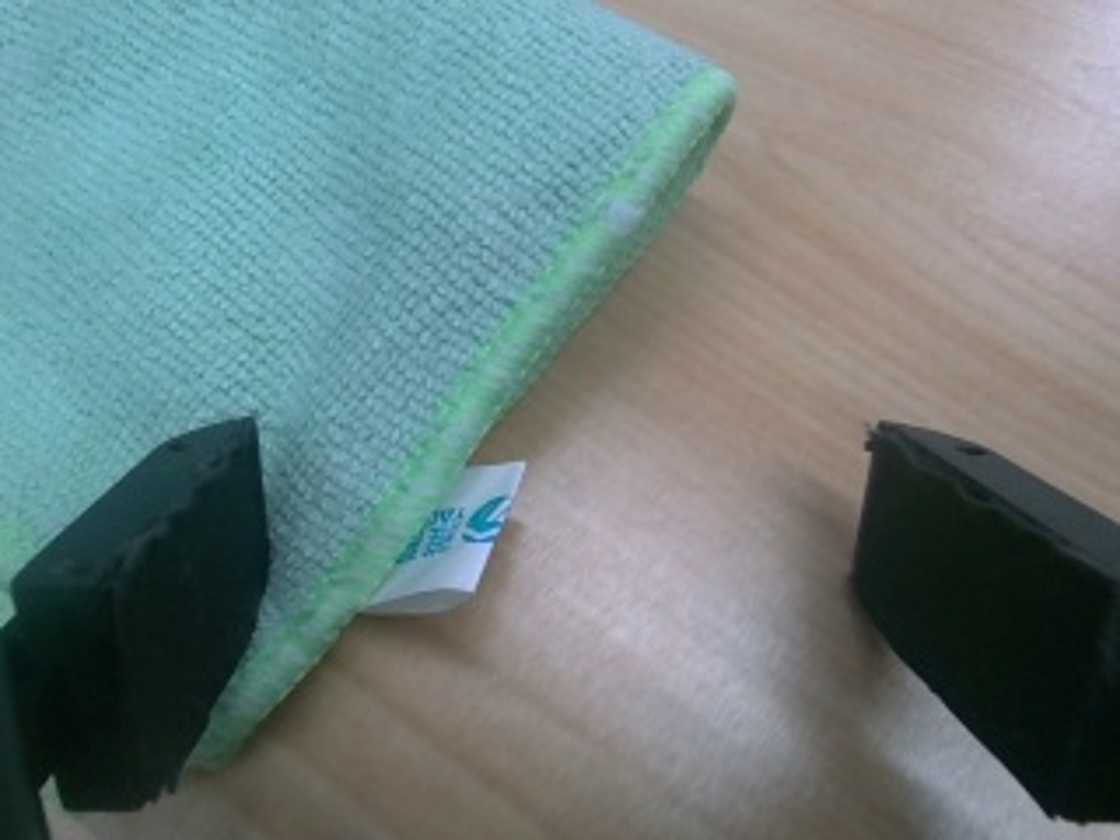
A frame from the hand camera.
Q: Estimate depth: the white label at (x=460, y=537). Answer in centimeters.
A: Around 9.0 centimeters.
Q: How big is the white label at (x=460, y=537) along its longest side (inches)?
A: 1.0 inches, roughly.
